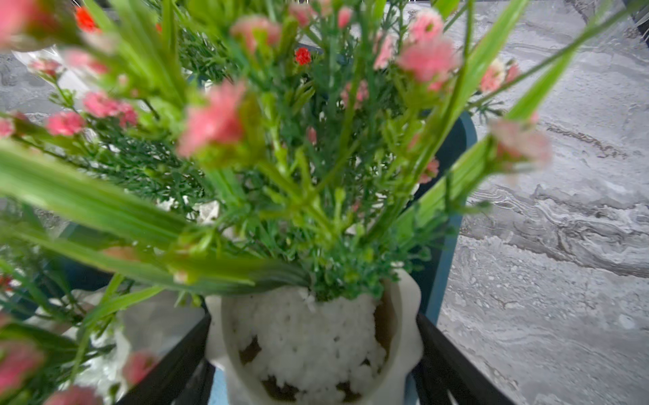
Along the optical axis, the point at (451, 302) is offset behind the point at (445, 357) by 13.0 centimeters.
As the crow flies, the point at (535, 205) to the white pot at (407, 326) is 22.7 centimeters.
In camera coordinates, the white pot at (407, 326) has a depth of 8.3 centimeters.
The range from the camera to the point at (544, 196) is 22.1 centimeters.
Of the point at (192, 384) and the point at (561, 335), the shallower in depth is the point at (192, 384).
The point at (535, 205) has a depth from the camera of 21.8 centimeters.
